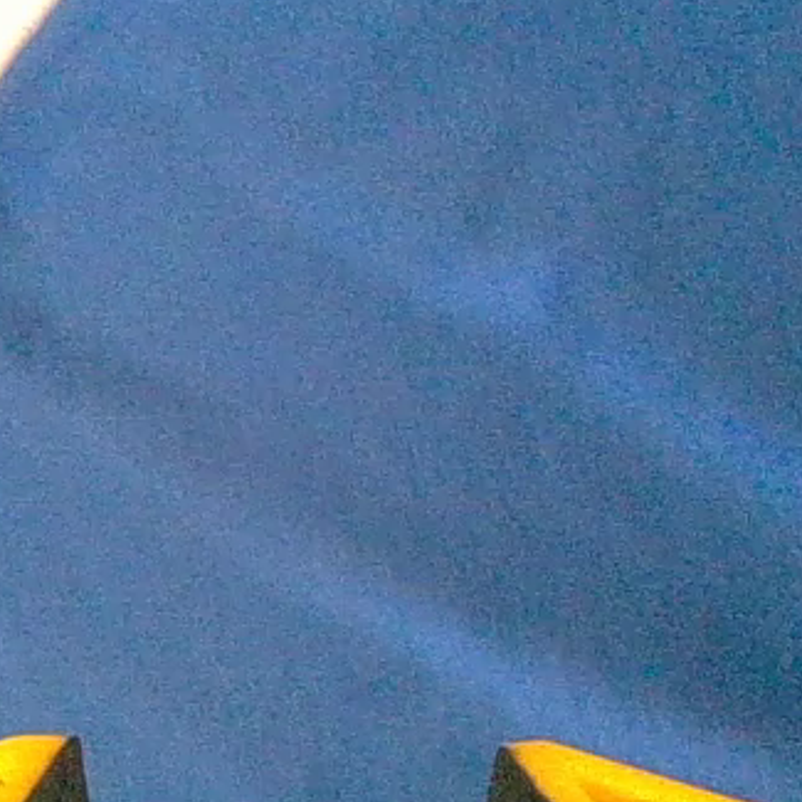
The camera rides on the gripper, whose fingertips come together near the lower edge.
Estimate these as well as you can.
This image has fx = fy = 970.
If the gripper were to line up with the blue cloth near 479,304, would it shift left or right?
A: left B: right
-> B
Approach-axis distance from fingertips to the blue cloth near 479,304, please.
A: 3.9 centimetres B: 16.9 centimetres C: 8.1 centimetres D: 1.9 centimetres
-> C
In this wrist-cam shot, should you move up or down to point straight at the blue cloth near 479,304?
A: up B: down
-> A
